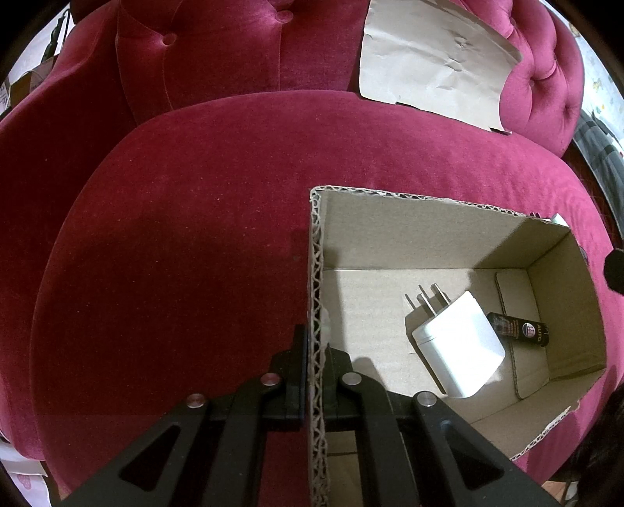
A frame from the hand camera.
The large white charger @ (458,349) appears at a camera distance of 0.103m.
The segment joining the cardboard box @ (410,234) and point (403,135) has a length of 0.182m.
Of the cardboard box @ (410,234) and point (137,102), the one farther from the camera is point (137,102).
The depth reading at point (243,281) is 0.144m.
